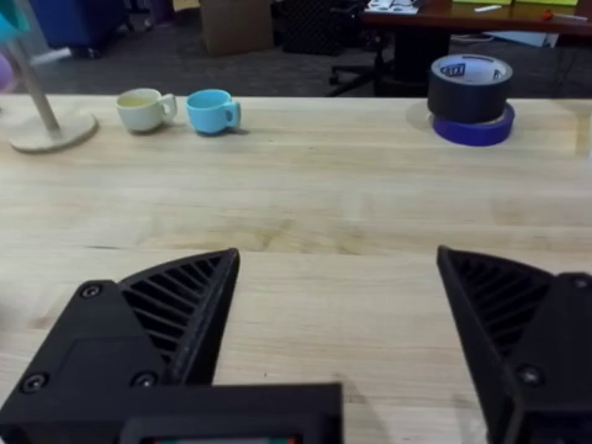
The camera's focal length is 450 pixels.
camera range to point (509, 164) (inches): 19.1
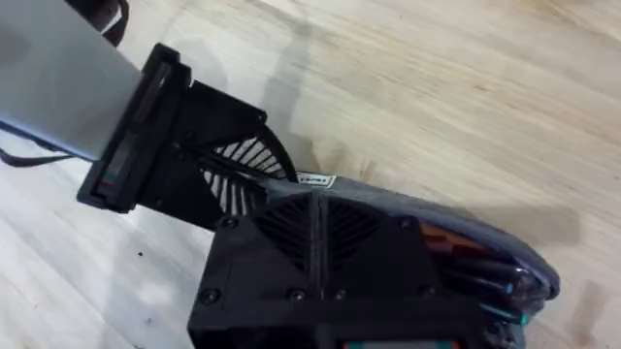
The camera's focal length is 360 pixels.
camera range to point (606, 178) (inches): 10.8
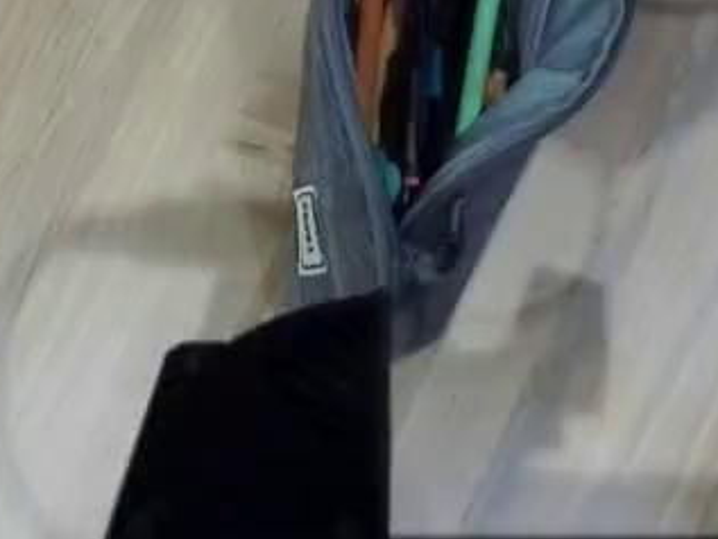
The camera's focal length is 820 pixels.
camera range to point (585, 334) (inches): 15.9
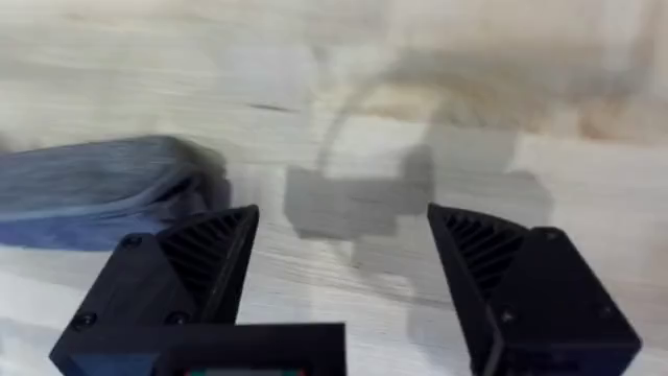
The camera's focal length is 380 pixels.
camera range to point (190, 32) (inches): 11.4
